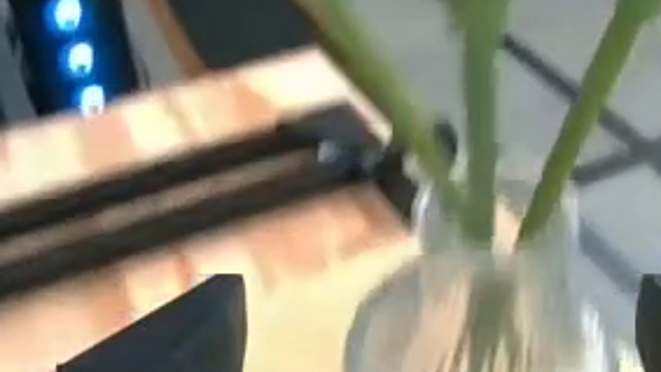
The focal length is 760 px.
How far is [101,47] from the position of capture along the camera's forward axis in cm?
181.1

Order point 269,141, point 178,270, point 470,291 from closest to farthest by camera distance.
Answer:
1. point 470,291
2. point 178,270
3. point 269,141

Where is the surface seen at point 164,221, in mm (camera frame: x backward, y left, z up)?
(-515, 109, -23)

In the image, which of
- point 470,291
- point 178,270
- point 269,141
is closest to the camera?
point 470,291

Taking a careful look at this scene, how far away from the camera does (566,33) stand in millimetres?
2356

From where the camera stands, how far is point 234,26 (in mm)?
2426

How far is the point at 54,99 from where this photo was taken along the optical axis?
6.088ft

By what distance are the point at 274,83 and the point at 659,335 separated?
56.7 centimetres

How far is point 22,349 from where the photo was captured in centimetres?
45.2

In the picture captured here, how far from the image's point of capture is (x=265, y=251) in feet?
1.648

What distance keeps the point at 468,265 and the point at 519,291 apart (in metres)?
0.010

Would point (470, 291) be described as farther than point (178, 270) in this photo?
No

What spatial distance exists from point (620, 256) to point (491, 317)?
5.308 feet

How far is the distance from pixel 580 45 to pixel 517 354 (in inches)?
91.46

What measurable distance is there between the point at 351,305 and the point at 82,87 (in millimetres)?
1544

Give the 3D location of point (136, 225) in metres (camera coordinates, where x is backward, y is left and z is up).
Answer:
(-0.512, 0.126, -0.026)

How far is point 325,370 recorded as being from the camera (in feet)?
1.408

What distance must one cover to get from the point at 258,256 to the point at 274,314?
0.051m

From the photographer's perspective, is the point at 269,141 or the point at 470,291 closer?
the point at 470,291

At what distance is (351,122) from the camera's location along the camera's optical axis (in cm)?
58.0

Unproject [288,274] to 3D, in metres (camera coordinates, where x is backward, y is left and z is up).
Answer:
(-0.487, 0.025, -0.056)

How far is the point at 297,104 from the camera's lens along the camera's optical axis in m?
0.624
